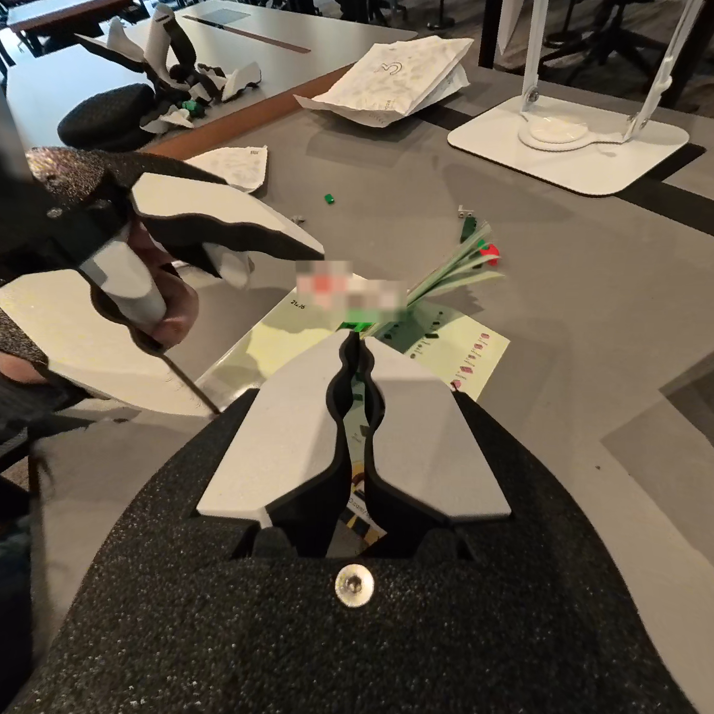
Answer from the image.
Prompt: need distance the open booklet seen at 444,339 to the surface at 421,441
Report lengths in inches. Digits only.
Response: 7.5

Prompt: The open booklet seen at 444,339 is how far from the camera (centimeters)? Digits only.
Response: 25.9

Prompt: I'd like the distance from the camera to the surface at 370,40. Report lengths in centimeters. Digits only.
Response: 64.3

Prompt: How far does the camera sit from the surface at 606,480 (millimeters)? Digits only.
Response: 186

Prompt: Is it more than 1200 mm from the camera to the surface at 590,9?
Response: yes

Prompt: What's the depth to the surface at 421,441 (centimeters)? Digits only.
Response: 7.8

